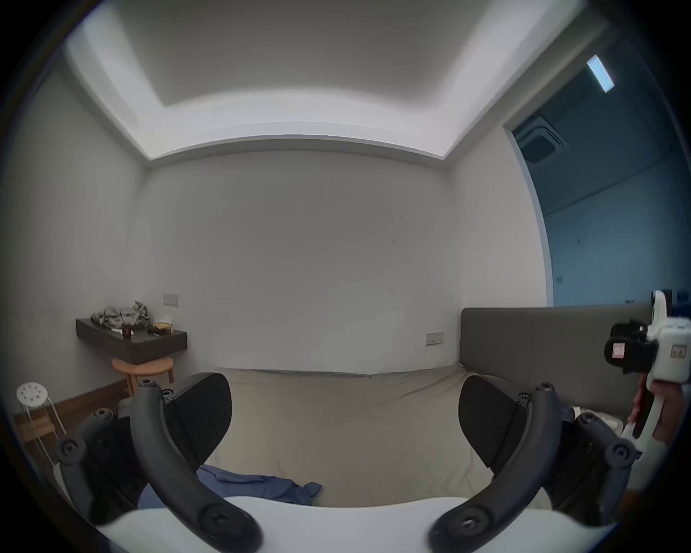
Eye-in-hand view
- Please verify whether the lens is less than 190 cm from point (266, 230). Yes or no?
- yes
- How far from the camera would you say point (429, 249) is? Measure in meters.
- 1.614 m
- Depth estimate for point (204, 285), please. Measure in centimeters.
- 133.1 cm
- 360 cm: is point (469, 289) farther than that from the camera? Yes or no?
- no
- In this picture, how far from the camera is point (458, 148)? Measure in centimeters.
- 140.5 cm
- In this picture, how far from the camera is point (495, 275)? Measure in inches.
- 49.0 in
